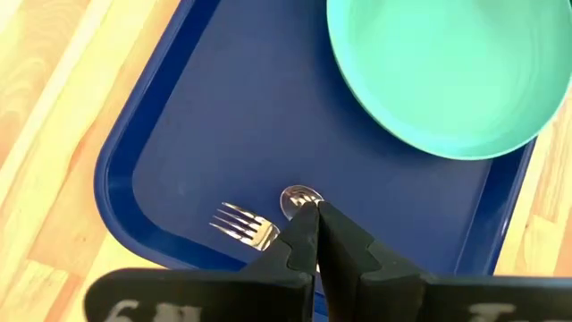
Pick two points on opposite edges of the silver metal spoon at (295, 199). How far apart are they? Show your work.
Actual size ≈ 3.2 cm
Opposite edges: (281, 208), (312, 190)
Apparent size = sqrt((312 - 281)^2 + (208 - 190)^2) = 36 px
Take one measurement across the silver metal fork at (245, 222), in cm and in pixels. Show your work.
Actual size ≈ 2.6 cm
Opposite edges: (238, 239), (251, 212)
Apparent size = sqrt((251 - 238)^2 + (239 - 212)^2) = 30 px
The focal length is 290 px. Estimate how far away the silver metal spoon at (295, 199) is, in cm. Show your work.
Distance = focal length * actual size / apparent size = 290 * 3.2 / 36 = 25.8 cm
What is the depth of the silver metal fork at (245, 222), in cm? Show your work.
Distance = focal length * actual size / apparent size = 290 * 2.6 / 30 = 25.1 cm
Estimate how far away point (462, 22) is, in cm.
28.2
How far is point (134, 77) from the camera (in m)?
0.250
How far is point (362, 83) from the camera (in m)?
0.270
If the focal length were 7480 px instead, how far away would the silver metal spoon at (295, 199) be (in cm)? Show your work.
Distance = focal length * actual size / apparent size = 7480 * 3.2 / 36 = 664.9 cm
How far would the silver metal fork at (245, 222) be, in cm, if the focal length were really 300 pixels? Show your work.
Distance = focal length * actual size / apparent size = 300 * 2.6 / 30 = 26.0 cm
